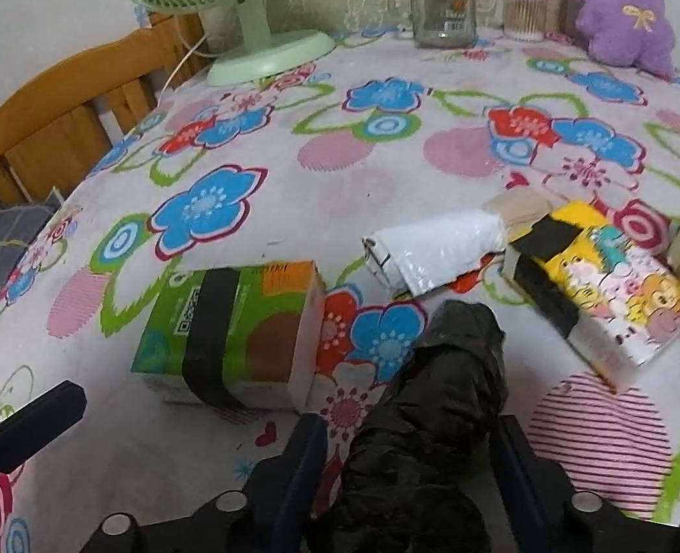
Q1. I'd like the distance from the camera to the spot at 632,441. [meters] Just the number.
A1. 0.101

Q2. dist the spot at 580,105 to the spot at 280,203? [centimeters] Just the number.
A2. 25.3

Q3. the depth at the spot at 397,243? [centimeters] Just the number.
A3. 15.7

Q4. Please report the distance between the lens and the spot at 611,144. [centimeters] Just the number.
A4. 22.3

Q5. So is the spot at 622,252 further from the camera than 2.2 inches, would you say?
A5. Yes

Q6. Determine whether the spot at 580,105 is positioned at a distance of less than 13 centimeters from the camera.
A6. No

